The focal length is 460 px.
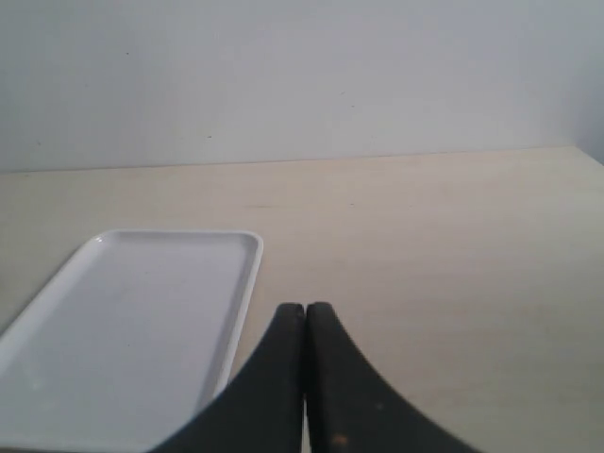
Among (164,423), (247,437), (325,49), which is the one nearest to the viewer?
(247,437)

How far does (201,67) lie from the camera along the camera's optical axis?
0.612 m

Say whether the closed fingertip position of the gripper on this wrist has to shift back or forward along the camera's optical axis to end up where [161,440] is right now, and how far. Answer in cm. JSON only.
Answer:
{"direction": "forward", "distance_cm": 18.9}

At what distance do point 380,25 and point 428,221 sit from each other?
255 mm

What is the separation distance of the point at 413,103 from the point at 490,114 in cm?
11.2

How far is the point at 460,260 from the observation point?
0.465 meters

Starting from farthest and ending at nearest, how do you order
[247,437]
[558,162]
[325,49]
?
[558,162], [325,49], [247,437]

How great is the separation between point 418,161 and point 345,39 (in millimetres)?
202

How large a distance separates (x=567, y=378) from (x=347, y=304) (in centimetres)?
17.3

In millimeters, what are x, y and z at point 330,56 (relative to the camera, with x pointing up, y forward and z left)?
(199, 608, -39)

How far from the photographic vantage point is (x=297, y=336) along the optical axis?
0.097 metres

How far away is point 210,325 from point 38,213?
32.0 centimetres

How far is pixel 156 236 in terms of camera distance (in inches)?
20.28

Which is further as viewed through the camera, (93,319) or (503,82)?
(503,82)

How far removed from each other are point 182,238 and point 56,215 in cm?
18.2

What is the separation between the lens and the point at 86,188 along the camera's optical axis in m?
0.636

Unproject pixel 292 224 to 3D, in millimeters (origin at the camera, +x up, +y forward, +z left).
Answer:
(-18, 538, 10)

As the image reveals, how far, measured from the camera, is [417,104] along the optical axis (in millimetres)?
648

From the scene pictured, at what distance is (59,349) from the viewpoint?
38.1cm

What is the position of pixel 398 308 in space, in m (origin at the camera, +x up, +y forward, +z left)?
(-0.087, 0.409, -0.086)

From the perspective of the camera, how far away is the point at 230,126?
66.0 centimetres

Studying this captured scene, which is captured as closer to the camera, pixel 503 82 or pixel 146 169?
pixel 503 82

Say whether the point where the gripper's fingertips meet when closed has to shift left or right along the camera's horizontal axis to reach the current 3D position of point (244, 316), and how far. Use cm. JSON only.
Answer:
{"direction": "left", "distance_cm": 4.9}

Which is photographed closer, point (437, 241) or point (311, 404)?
point (311, 404)

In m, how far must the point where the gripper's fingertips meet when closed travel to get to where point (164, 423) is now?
0.248

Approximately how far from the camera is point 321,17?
0.581m

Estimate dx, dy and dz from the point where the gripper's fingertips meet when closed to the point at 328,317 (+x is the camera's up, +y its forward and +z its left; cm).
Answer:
(0.9, -1.3, -0.5)
